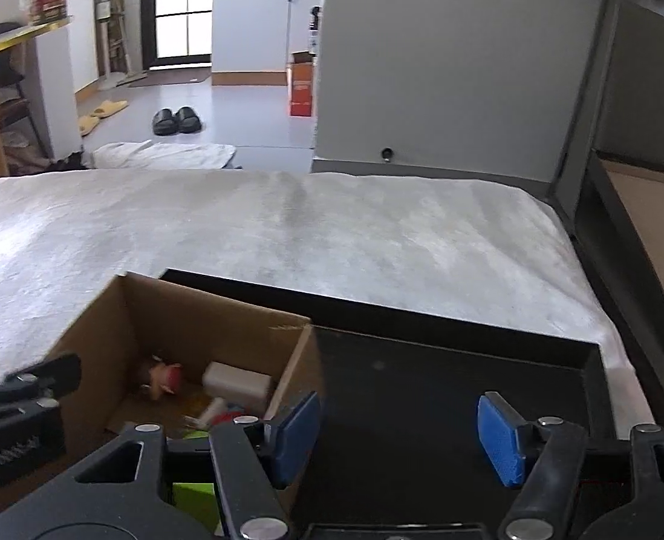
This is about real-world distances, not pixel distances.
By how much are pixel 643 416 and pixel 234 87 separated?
2.50 m

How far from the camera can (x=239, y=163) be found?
64.23 inches

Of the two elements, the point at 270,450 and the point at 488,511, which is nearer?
the point at 270,450

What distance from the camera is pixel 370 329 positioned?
1.217ft

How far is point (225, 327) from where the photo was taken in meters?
0.28

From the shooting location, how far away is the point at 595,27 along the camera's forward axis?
1.10 metres

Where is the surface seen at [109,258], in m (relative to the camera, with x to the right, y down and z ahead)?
(-0.252, -0.016, 0.466)

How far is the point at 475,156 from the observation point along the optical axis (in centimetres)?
146.0

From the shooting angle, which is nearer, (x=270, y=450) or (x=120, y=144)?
(x=270, y=450)

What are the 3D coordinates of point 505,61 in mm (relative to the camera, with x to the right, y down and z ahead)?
(522, -668, 1238)

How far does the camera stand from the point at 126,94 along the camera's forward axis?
2341 mm

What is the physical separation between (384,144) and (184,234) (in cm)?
109.8

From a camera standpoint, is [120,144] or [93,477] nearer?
[93,477]

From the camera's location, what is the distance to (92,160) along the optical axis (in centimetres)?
161.8

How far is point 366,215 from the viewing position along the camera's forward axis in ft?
1.72

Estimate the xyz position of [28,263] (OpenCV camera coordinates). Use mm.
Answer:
(-367, -12, 452)

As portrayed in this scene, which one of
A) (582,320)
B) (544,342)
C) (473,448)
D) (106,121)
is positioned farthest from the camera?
(106,121)

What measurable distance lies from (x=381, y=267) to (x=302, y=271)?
0.08m

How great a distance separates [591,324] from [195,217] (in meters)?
0.45

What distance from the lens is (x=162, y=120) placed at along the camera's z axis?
181.4 cm

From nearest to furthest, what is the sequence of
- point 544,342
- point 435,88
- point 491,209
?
point 544,342, point 491,209, point 435,88

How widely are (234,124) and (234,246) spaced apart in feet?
5.27

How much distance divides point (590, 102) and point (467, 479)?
1.39m
